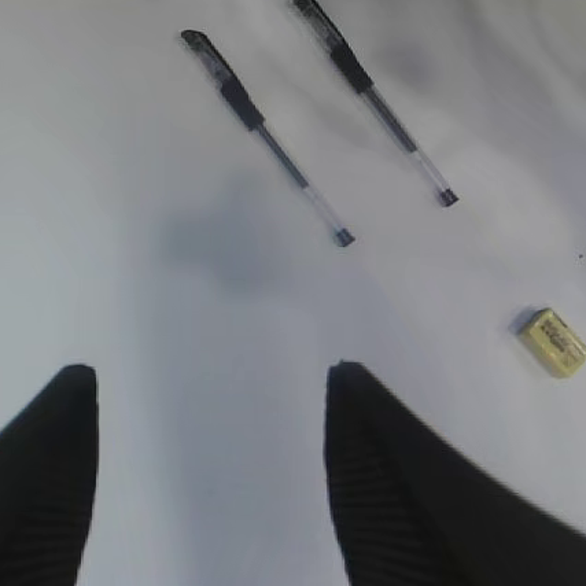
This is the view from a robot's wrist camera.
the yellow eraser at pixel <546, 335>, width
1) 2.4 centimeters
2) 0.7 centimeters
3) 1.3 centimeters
1
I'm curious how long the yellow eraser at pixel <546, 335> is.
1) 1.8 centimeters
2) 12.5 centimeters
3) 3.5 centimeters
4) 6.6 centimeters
3
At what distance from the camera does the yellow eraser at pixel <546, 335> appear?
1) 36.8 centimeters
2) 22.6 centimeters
1
